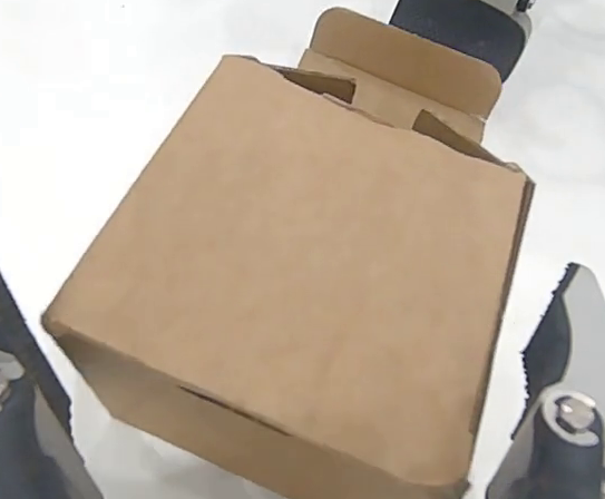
Find the distance between the point at (57, 18) and the camera. [cm] Roughly is fine.
approximately 24 centimeters
Looking at this photo, what's the depth of the point at (254, 20)? [cm] Roughly is fine.
approximately 26 centimeters
Report the depth value at the point at (593, 6). [cm] Roughly is fine.
approximately 31 centimeters
Distance of the point at (72, 146) relative to the point at (397, 213)? [cm] Roughly is fine.
approximately 15 centimeters
